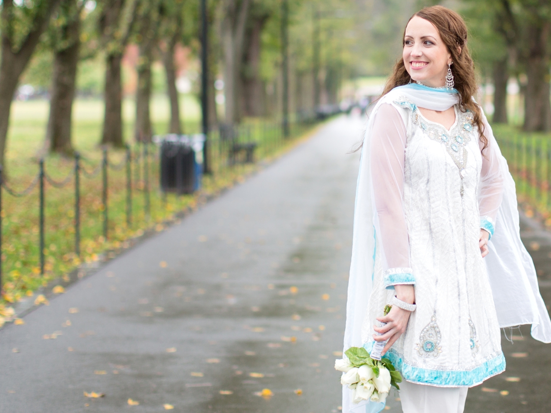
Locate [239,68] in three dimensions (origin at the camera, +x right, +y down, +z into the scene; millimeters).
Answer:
(-1867, -7145, 53115)

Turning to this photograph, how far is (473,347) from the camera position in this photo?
11.2 feet

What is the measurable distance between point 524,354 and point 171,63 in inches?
1250

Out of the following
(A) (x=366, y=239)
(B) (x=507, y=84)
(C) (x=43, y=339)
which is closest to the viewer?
(A) (x=366, y=239)

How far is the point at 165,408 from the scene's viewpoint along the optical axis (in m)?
5.83

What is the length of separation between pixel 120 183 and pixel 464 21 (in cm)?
1741

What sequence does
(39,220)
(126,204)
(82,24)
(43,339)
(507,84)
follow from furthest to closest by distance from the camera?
(507,84)
(82,24)
(126,204)
(39,220)
(43,339)

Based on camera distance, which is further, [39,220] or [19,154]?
[19,154]

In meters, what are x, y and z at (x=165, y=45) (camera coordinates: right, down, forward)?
(-4.39, -6.41, 40.73)

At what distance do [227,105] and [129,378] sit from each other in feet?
98.7

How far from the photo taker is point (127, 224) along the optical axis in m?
14.7

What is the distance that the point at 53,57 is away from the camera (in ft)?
83.2

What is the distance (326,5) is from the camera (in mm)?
73970

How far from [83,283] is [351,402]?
6844 millimetres

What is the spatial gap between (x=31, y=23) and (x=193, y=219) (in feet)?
20.0

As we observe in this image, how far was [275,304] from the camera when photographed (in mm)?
9010

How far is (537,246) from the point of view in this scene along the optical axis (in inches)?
499

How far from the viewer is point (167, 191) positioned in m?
19.2

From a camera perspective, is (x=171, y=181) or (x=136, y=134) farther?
(x=136, y=134)

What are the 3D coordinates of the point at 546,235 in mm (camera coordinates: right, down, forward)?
(3639, 383, 13829)

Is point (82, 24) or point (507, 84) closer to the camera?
point (82, 24)

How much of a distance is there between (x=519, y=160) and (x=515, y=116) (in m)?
41.6

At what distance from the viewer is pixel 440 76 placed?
139 inches
